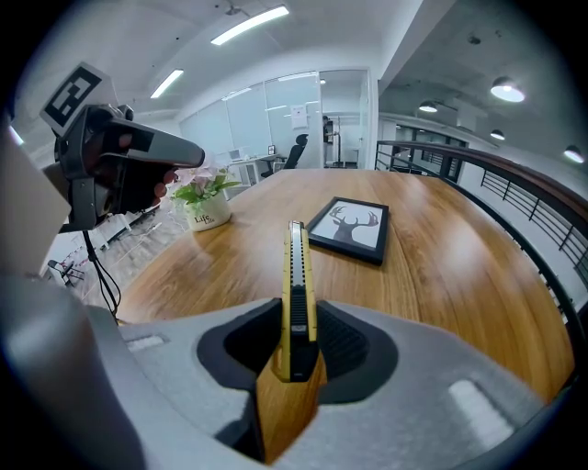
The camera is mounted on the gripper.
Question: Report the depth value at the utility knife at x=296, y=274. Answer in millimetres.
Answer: 120 mm

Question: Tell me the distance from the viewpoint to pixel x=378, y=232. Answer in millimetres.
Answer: 247 mm

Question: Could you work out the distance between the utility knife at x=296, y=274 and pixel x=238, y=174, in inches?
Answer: 152.9 in

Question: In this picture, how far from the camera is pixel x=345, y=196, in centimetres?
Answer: 41.3 cm

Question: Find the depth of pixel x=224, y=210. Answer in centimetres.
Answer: 34.3 cm

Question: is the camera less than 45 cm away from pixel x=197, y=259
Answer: Yes

